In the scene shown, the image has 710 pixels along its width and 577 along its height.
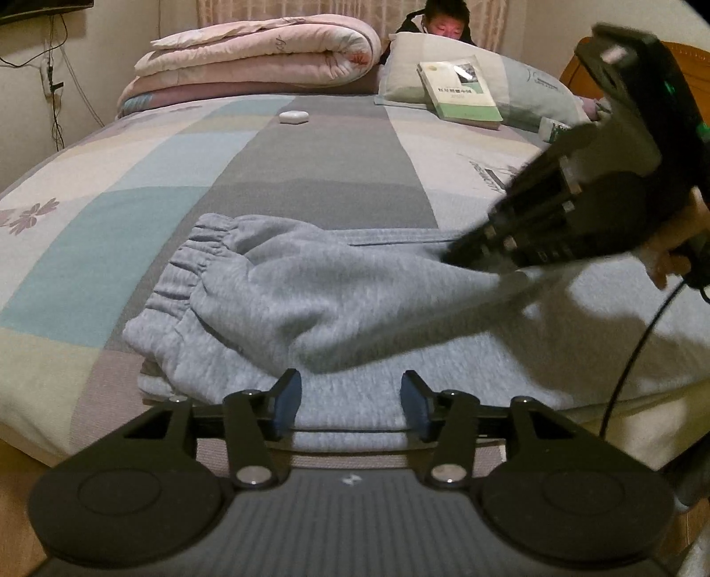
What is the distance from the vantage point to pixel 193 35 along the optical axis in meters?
0.723

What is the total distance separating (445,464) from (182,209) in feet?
1.074

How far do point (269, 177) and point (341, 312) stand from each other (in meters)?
0.247

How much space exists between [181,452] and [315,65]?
1025mm

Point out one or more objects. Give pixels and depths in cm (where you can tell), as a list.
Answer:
- curtained window (310,9)
- bed (310,147): 43.6 cm

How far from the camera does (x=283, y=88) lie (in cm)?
84.6

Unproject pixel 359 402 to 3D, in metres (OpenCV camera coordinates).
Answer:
(0.004, 0.050, 0.155)

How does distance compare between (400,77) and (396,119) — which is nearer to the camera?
(396,119)

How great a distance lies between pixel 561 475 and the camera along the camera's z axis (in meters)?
0.050

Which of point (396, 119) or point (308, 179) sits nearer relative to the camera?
point (308, 179)

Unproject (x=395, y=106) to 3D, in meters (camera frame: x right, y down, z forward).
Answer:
(0.111, -0.493, 0.739)

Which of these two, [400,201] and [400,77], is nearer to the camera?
[400,201]

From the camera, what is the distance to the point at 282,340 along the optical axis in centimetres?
16.2

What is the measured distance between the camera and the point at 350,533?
4.3 cm

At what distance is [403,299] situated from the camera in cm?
17.3

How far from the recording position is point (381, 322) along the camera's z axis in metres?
0.170

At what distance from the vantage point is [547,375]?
0.556 feet

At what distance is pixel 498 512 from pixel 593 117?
147.8 centimetres
